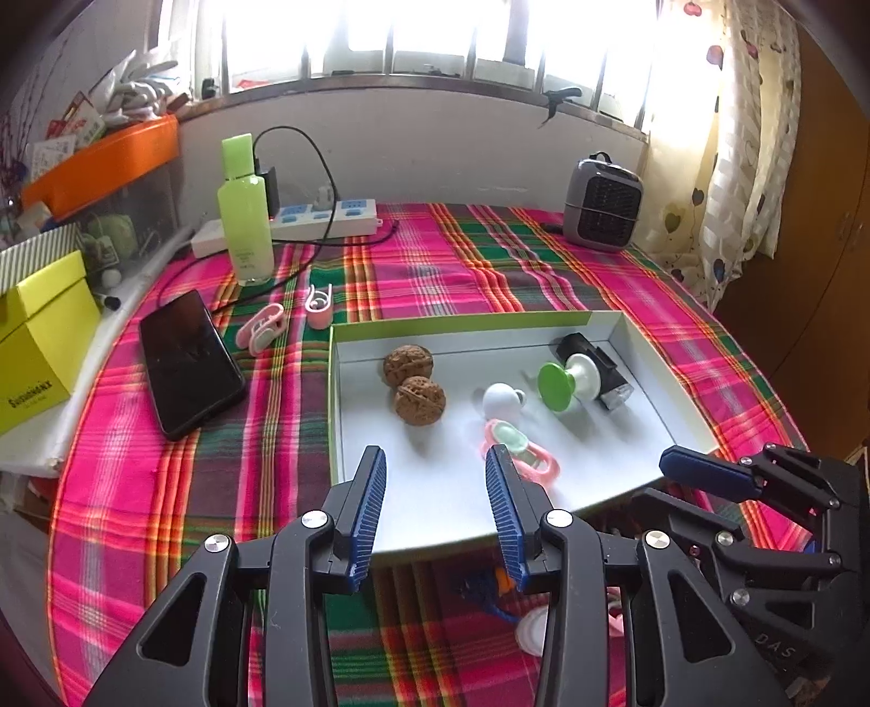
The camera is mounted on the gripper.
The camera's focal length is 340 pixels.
**Question:** If the phone were slid sideways to the farther side edge of the photo, which edge would it reach, left or right?
**Answer:** Right.

**Question:** Which is horizontally closer to the right edge of the image, the phone or the walnut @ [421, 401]?
**Answer:** The walnut.

